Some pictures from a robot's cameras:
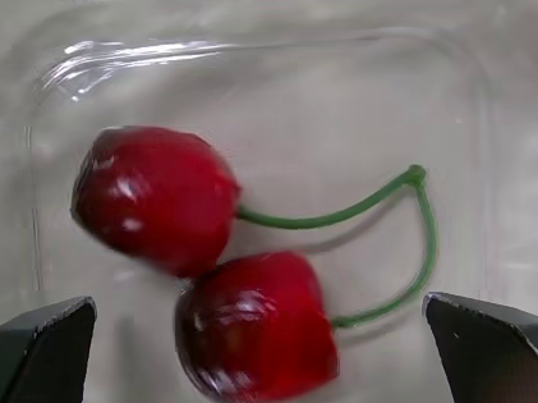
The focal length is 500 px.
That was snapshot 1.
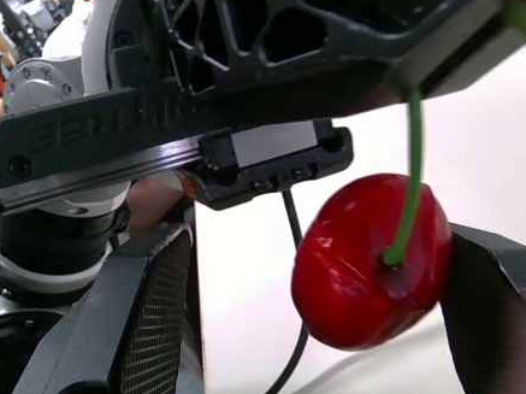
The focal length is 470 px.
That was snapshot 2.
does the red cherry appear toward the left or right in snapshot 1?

Left.

